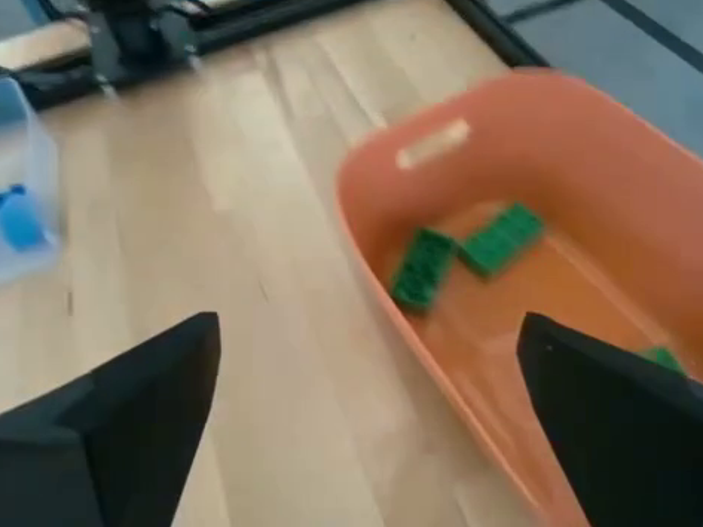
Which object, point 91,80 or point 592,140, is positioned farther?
point 91,80

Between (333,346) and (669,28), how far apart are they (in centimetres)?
206.9

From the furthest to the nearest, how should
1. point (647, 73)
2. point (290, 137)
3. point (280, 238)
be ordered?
point (647, 73) → point (290, 137) → point (280, 238)

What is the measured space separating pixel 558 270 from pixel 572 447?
312 mm

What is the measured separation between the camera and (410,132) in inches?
12.83

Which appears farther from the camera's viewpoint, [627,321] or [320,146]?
[320,146]

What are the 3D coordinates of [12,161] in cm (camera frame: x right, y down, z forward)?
(-37.4, -11.3, 49.9)

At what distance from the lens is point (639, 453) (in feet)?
0.244

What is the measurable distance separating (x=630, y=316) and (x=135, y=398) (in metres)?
0.367

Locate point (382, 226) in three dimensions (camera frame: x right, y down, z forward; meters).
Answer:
(0.023, -0.028, 0.365)

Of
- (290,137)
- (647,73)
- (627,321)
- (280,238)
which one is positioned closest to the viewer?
(627,321)

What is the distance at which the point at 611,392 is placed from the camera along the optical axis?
0.079m

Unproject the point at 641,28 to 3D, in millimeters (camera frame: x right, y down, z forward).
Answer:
(1066, -868, 1801)

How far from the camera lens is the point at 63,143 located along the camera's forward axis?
20.08 inches

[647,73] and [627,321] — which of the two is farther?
[647,73]

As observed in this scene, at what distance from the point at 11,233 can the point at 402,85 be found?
398 millimetres

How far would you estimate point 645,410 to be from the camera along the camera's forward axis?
2.87 inches

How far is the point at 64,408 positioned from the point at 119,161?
0.488 metres

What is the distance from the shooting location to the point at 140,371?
0.075 meters

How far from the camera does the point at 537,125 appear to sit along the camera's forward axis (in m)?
0.354

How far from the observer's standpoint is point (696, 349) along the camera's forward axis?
325mm

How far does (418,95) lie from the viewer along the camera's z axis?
0.495 m

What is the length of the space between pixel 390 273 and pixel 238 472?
0.183 metres
